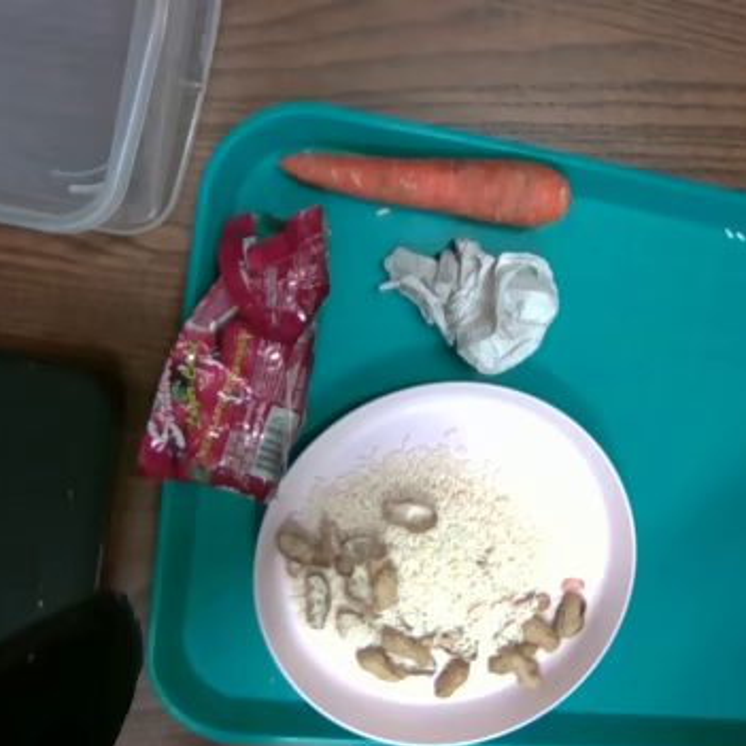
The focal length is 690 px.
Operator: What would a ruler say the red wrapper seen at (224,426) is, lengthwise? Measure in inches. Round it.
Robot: about 5 inches
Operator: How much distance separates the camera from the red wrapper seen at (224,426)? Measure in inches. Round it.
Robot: about 12 inches
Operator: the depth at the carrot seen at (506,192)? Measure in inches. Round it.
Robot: about 12 inches
